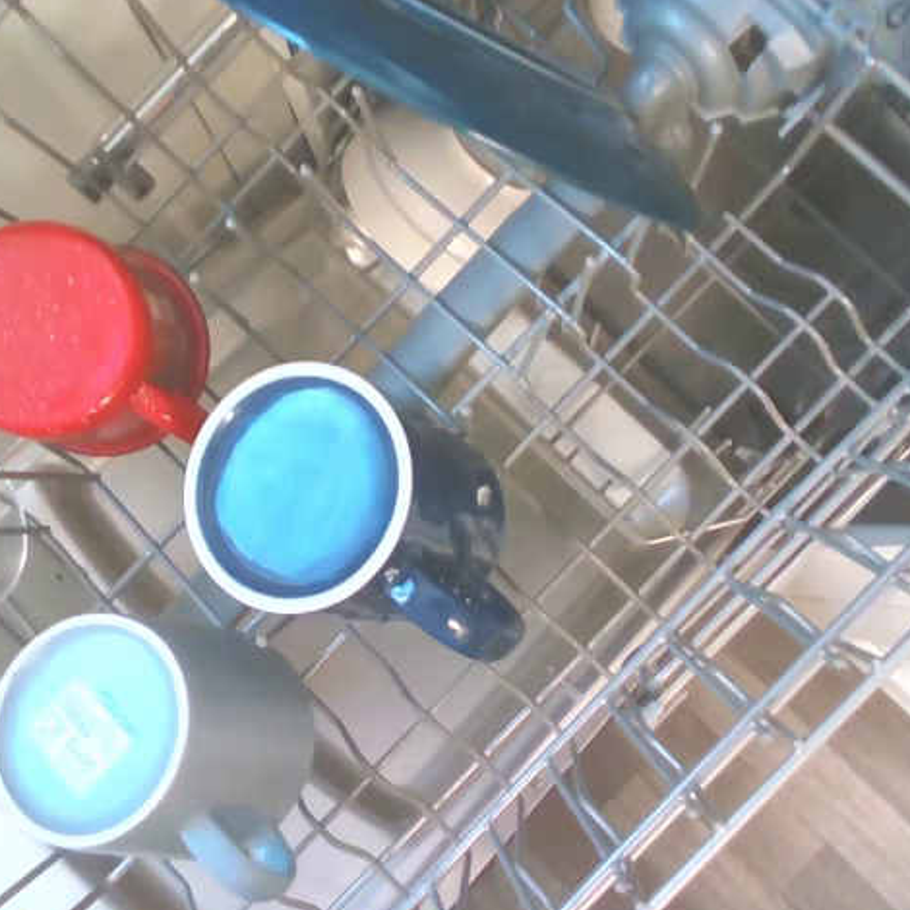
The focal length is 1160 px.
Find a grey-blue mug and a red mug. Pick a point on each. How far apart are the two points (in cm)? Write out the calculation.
Grey-blue mug: at (142, 738), depth: about 37.4 cm
Red mug: at (64, 341), depth: about 41.1 cm
Difference in the image plane: about 13.6 cm
Depth difference = 41.1 - 37.4 = 3.7 cm
Straight-line distance = sqrt(difference in the image plane^2 + depth difference^2) = sqrt(13.6^2 + 3.7^2) = 14.1 cm
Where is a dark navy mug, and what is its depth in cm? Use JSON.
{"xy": [335, 506], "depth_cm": 37.7}
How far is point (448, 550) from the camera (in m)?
0.40
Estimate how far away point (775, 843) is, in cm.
113.5
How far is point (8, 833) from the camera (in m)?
0.47
